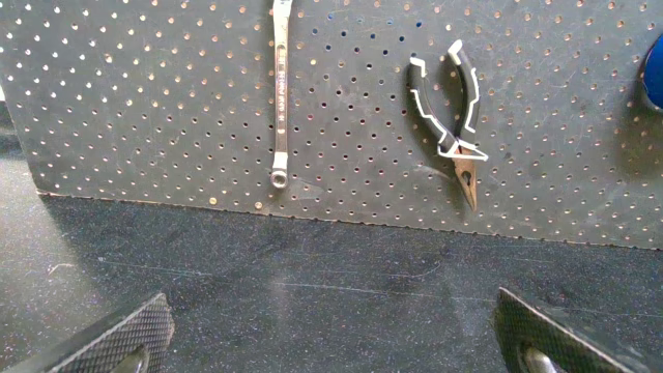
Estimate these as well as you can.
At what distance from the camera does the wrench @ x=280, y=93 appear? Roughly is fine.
~0.32 meters.
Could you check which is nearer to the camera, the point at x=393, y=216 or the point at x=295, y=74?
The point at x=295, y=74.
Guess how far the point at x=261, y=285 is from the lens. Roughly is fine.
~0.30 meters.
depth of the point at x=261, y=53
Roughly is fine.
~0.31 meters.
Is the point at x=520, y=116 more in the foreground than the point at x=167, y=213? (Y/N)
Y.
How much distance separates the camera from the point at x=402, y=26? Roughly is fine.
~0.29 meters.
